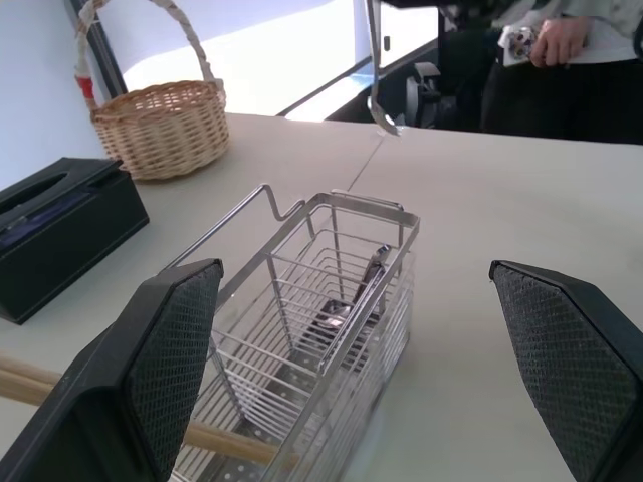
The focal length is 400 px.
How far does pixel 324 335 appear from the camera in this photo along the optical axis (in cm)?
32.6

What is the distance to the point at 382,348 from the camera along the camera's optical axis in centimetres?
26.6

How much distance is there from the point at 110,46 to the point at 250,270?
80.8 centimetres

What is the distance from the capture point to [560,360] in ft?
0.244

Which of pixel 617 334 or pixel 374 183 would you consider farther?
pixel 374 183

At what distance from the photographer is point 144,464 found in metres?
0.064

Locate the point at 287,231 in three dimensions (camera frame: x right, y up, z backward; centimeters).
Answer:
(-2.2, 0.8, -26.5)

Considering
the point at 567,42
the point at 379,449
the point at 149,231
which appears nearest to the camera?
the point at 379,449

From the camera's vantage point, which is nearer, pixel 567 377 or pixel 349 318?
pixel 567 377

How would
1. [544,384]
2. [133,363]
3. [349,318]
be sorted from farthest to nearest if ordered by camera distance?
[349,318]
[544,384]
[133,363]

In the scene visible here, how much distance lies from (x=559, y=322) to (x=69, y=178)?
0.525m

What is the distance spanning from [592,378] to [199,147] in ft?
1.972

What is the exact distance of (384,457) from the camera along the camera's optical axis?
271 millimetres

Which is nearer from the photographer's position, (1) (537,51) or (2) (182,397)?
(2) (182,397)

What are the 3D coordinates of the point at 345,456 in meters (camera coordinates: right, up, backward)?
(0.017, -0.144, -0.267)

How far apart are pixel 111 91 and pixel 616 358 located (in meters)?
0.974

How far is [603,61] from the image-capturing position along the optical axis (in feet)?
2.740

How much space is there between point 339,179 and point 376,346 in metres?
0.356

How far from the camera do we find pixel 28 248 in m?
0.404

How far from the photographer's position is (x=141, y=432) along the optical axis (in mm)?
61

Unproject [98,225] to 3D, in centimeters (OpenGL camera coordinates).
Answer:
(-26.3, 2.2, -47.1)

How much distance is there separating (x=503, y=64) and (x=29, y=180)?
0.937 metres

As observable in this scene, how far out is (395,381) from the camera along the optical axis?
31.3 centimetres
